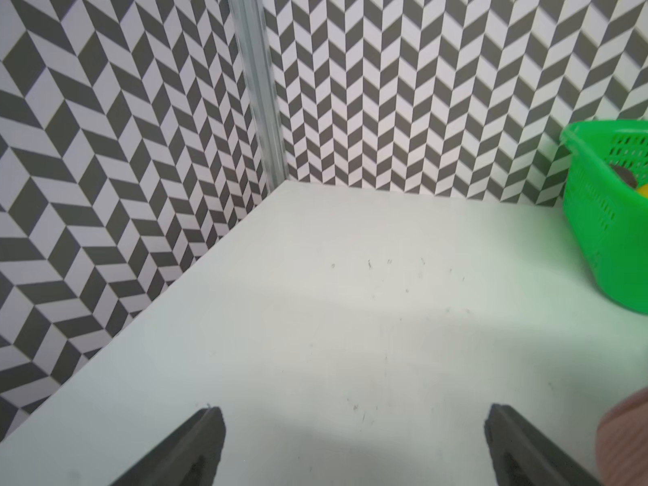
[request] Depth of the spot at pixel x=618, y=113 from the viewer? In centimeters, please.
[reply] About 34.4 cm
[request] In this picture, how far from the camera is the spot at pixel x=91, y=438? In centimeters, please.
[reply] About 19.0 cm
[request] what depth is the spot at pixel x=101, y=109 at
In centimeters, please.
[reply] About 26.8 cm
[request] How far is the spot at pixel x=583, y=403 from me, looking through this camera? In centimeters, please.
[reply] About 19.0 cm
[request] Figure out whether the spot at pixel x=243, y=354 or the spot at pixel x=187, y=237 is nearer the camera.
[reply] The spot at pixel x=243, y=354
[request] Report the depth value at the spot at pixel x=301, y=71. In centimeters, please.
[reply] About 43.6 cm
